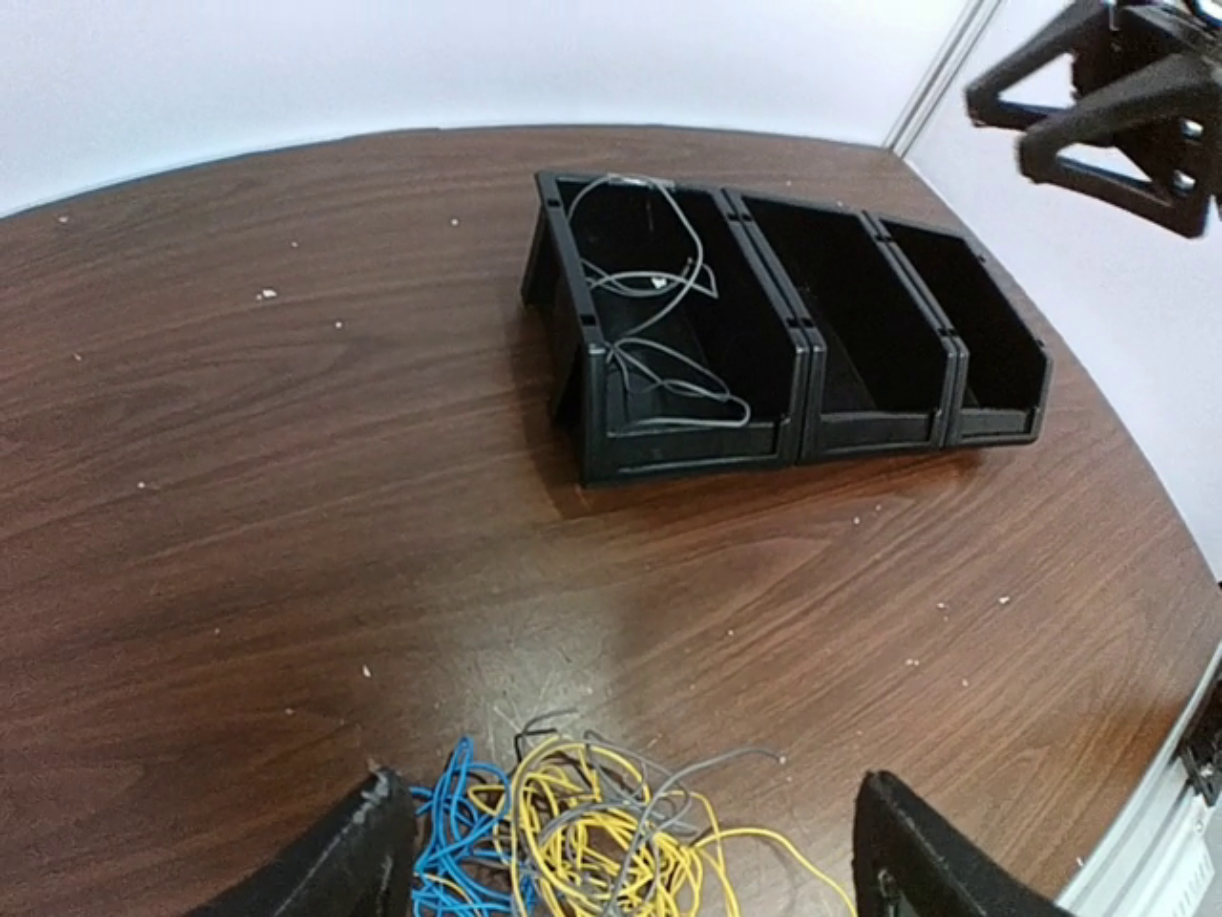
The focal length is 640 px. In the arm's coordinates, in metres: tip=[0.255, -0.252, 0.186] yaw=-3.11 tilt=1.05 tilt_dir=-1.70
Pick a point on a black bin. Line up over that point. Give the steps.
Black bin: at (638, 430)
Where the gripper would land: (522, 837)
Offset right in the image ≈ 0.039 m
Offset up in the image ≈ 0.182 m
Image right, in the arm's axes = (cos(yaw), sin(yaw)) = (cos(-3.11), sin(-3.11)) = (-1.000, -0.032)
Image up, in the arm's axes = (-sin(yaw), cos(yaw)) = (0.032, -1.000)
Move = offset right × image right + offset up × image up = 0.039 × (-1.000, -0.032) + 0.182 × (0.032, -1.000) = (-0.033, -0.183) m
Goal = tip + move = (0.255, -0.252) + (-0.033, -0.183) = (0.222, -0.435) m
Length of the move = √((-0.033)² + (-0.183)²) = 0.186 m
Lined up before moving (within 0.02 m)? 0.186 ≥ 0.02, so no
